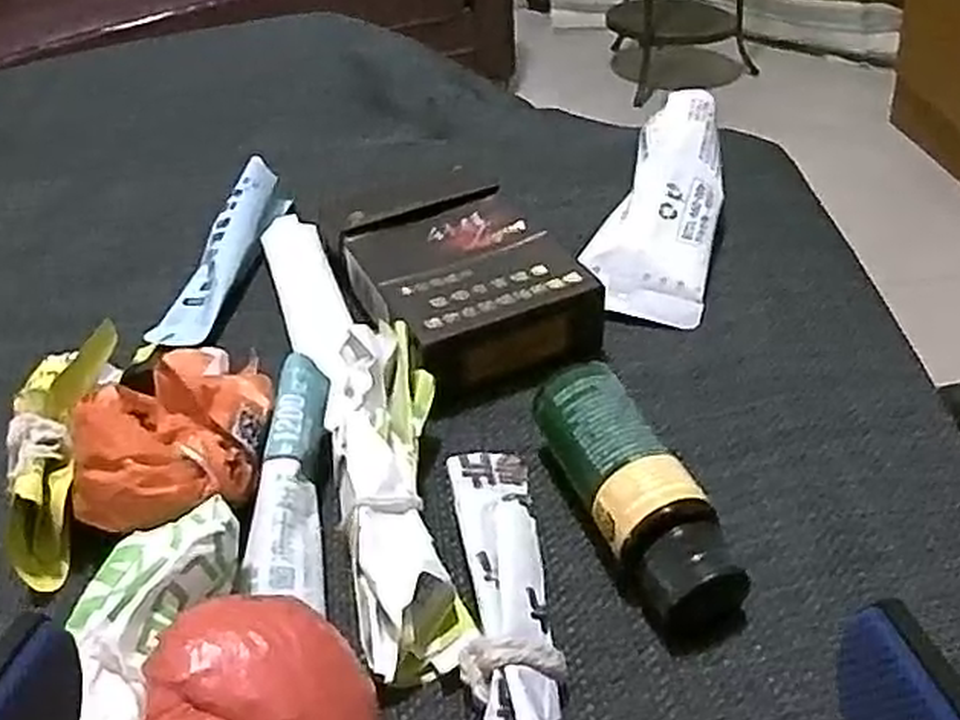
Q: By the rule that equal-sized things look smaller with distance, which of two equal-sized objects at these positions would seem largest, the green bottle near (633, 497) or the white tube?
(A) the green bottle
(B) the white tube
A: A
Q: Should the camera swing right or left to bring the white tube toward the centre of the view?
(A) left
(B) right
A: B
Q: If this image were split down the middle into two tiles, which tile would lack the white tube, left or right?
(A) right
(B) left
A: B
Q: If rows were numbered upward starting from the bottom edge, which of the green bottle near (633, 497) or the white tube would be in a higher-numbered row?
(A) the green bottle
(B) the white tube
A: B
